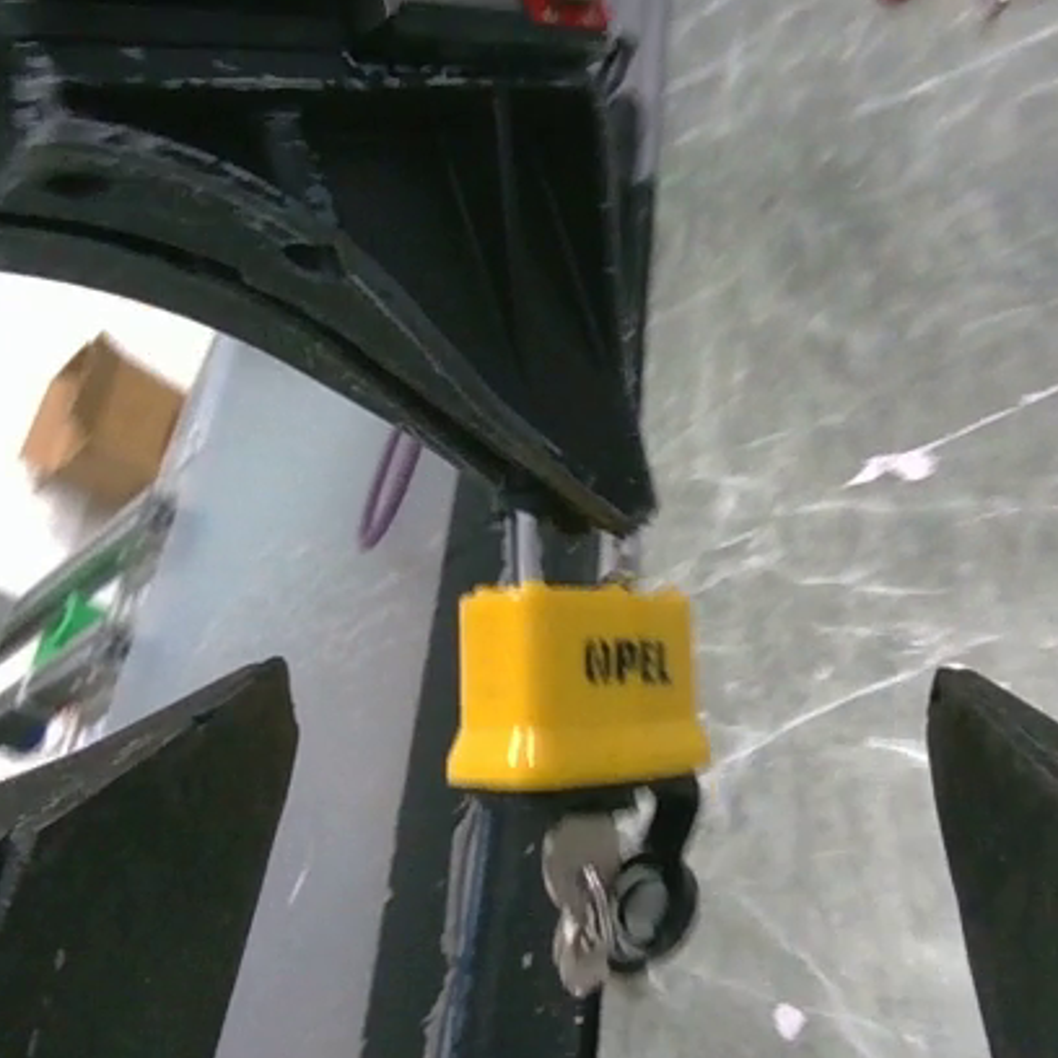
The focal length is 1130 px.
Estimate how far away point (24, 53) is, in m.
0.129
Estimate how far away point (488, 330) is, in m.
0.191
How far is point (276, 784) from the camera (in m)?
0.145
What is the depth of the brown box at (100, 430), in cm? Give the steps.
Actual size ~ 39.0 cm
Edges: (57, 489), (148, 368)
Size in pixels = sqrt((148 - 57)**2 + (489 - 368)**2) = 151 px
Distance from the camera = focal length * actual size / size in pixels = 1130 * 39.0 / 151 = 291.9 cm
